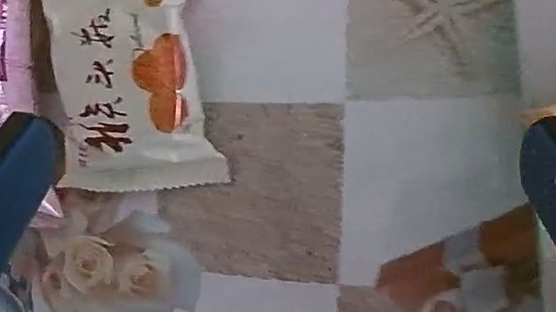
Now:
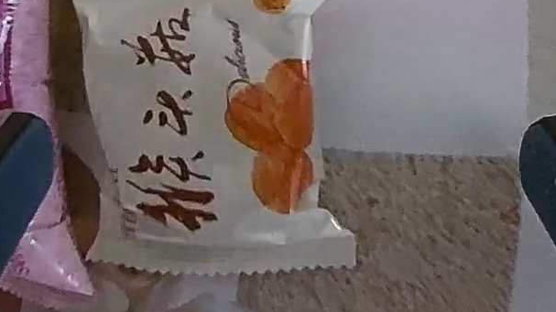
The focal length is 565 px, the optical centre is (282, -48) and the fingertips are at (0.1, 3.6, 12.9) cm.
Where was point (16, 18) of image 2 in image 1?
[8, 23]
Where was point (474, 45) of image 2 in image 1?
[308, 27]
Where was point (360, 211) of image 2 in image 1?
[232, 144]
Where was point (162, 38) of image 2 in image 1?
[94, 28]
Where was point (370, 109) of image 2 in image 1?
[236, 74]
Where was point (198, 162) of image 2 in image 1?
[118, 104]
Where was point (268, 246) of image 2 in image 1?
[167, 164]
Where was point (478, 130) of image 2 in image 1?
[312, 85]
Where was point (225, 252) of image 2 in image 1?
[141, 170]
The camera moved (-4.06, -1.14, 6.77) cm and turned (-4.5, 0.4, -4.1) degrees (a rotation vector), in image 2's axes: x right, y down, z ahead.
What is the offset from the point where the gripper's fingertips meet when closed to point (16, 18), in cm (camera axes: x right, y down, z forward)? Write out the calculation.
Same point in image 1: (8, 23)
Lens distortion: significant, but it mostly cancels in the depth
Corrected for the turn = (8, 23) rotated by (4.5, -0.4, 4.1) degrees = (2, -41)
Parallax in y = -41 - 18 = -59 px
Pixels from centre = -41 - (-48) = 7 px
Depth = (focal length × move down - pixels from centre × move ahead) / parallax = (565 × (-1.14) - 7 × 6.77) / (-59) = (-644.1 - 47.39) / (-59) = -691.49 / (-59) = 11.7 cm
Right of the camera ≈ -6.0 cm
Down from the camera ≈ 1.5 cm
From the fingertips = (right, down, depth) - fingertips = (-6.0, 1.5, 11.7) - (0.1, 3.6, 12.9) = (-6.1, -2.1, -1.2) cm
Between the fingers? no
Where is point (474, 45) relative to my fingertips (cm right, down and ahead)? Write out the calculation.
Same point in image 1: (308, 27)
Lens distortion: small
Corrected for the turn = (308, 27) rotated by (4.5, -0.4, 4.1) degrees = (300, -16)
Parallax in x = 300 - 474 = -174 px
Pixels from centre = 300 - 282 = 18 px
Depth = (focal length × move right - pixels from centre × move ahead) / parallax = (565 × (-4.06) - 18 × 6.77) / (-174) = (-2293.9 - 121.86) / (-174) = -2415.76 / (-174) = 13.9 cm
Right of the camera ≈ 5.0 cm
Down from the camera ≈ 2.4 cm
From the fingertips = (right, down, depth) - fingertips = (5.0, 2.4, 13.9) - (0.1, 3.6, 12.9) = (4.9, -1.2, 1.0) cm
Between the fingers? maybe
